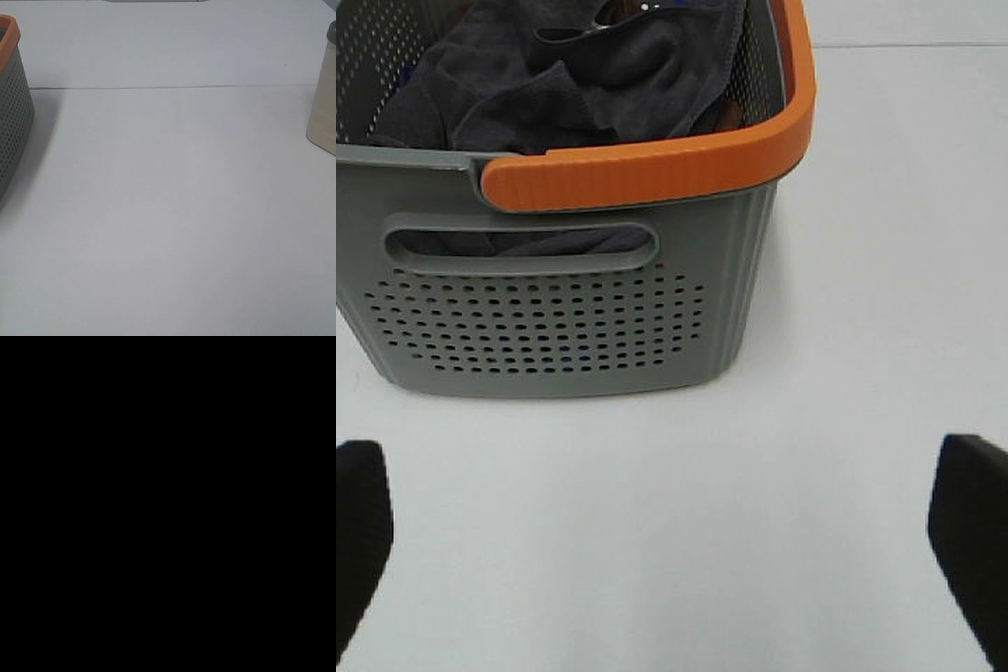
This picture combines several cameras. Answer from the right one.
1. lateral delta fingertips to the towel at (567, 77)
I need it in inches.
Maybe 2.1 in left.
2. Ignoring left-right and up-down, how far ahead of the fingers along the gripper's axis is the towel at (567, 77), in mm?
It's 367 mm.
